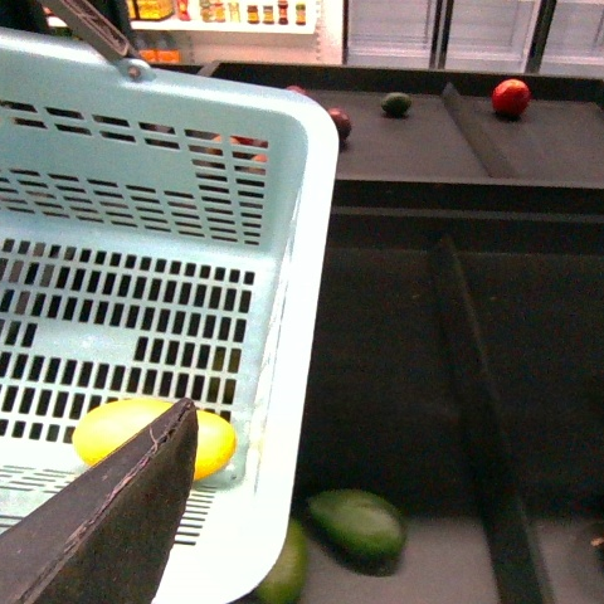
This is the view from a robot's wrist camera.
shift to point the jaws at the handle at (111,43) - 0.15 m to the left, 0.06 m up
